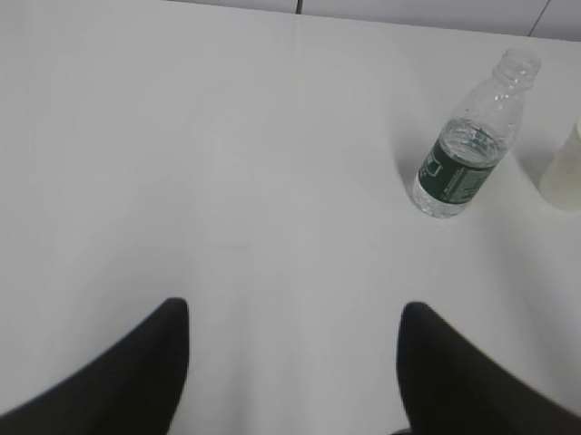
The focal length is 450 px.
The bottle at (460, 154) lies at a distance from the point at (69, 262) of about 331 mm.
Along the camera's viewing axis, the point at (232, 244) is 389 mm out.
Of the two, the point at (432, 284) and the point at (462, 390), the one nearest the camera is the point at (462, 390).
Measured from the camera, the bottle at (460, 154) is 373 mm away.
The depth of the point at (69, 262) is 361 mm.
Taking depth into account, the point at (432, 284) and the point at (38, 374) are 307 mm apart.
